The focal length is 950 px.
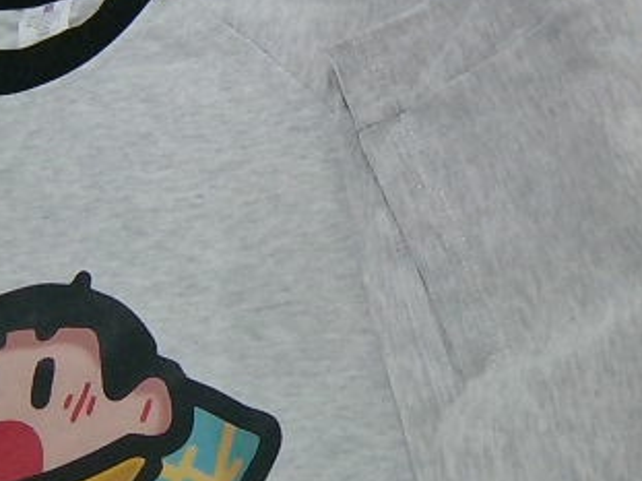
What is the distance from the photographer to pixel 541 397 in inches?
11.08

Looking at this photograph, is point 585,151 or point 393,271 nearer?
point 585,151

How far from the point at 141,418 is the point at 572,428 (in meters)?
0.168

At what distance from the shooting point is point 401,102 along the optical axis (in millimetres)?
348

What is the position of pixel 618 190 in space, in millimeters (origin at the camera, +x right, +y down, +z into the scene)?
(94, -16, 295)

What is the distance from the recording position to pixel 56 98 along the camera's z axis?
0.426m

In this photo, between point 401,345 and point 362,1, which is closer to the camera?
point 401,345

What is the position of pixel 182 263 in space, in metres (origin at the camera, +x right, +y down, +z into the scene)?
(-0.053, 0.009, 0.378)

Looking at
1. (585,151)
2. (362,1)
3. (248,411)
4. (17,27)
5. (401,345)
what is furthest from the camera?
(17,27)

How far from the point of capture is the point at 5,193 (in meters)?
0.424

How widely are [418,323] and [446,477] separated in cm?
5.6

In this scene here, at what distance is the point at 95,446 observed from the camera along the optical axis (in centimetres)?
37.3

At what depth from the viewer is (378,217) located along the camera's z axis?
1.130 ft

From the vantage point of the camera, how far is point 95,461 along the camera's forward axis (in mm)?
372

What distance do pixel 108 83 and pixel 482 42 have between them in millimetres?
168

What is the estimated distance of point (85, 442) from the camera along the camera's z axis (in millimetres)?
376

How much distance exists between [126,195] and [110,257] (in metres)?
0.026

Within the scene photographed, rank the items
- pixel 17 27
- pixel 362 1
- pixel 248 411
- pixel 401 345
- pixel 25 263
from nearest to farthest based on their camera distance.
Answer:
pixel 401 345, pixel 248 411, pixel 362 1, pixel 25 263, pixel 17 27

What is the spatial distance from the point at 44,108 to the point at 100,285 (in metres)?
0.089

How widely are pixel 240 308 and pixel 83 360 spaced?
0.227 ft

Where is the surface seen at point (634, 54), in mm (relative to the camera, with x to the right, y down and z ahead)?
(101, -60, 298)

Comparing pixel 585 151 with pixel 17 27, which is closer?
pixel 585 151

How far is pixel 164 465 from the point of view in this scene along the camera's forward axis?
14.14 inches
